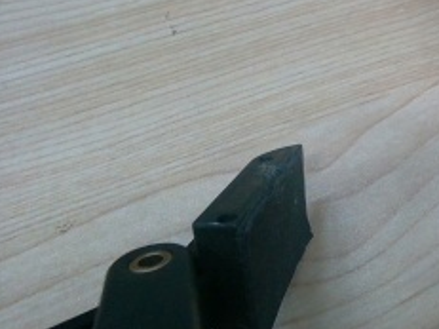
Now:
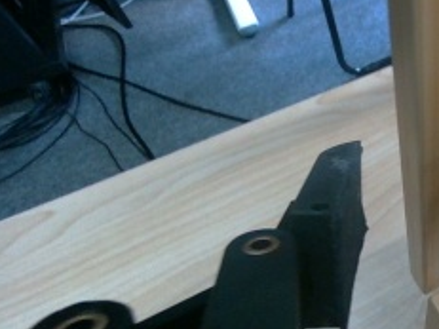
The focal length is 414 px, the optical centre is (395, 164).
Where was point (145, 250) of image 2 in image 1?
out of view
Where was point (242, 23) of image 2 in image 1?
out of view
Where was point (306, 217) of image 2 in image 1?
on the gripper
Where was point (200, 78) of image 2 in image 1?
out of view
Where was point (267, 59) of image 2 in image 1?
out of view
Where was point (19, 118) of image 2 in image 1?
out of view
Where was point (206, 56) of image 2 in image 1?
out of view
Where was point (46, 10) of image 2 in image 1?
out of view
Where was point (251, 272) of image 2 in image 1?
on the gripper
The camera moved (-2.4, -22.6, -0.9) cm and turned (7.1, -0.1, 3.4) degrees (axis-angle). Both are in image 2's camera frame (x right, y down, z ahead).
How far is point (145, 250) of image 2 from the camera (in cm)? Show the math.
Match in image 1: out of view, so can't triangulate
Depth by eye ≈ 26.1 cm
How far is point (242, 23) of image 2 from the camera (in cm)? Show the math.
Match in image 1: out of view, so can't triangulate
Depth by eye ≈ 133.0 cm
